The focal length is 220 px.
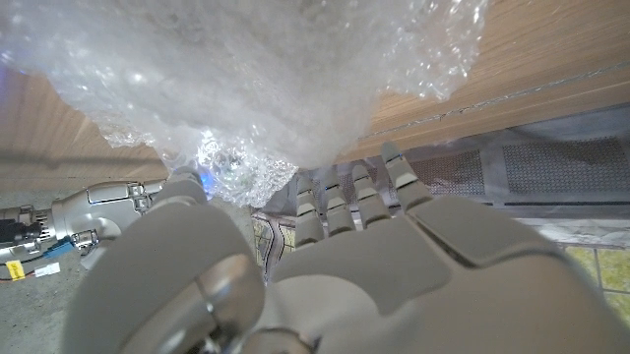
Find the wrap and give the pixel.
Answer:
[246, 80]

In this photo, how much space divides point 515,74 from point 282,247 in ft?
2.737

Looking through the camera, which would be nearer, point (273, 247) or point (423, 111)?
point (423, 111)

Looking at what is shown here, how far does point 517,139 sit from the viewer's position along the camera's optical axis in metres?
0.471

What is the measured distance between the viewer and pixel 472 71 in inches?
8.31

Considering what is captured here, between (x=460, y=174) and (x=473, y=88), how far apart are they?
0.321m

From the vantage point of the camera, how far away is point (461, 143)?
1.752ft

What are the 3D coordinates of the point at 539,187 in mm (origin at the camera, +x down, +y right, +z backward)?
(8, 454, -433)

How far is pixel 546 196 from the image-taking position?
425 millimetres

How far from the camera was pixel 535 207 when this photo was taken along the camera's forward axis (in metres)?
0.433

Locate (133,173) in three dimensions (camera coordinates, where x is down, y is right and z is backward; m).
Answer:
(-0.019, -0.402, -0.499)

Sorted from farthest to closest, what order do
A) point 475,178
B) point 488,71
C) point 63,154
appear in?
point 475,178
point 63,154
point 488,71

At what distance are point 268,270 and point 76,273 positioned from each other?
58.6 centimetres

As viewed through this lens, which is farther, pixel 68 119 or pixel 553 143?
pixel 553 143

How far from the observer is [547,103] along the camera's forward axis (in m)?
0.338

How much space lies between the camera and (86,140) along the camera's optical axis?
26.9 centimetres

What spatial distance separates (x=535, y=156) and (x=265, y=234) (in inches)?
35.38

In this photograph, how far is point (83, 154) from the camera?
1.074 feet
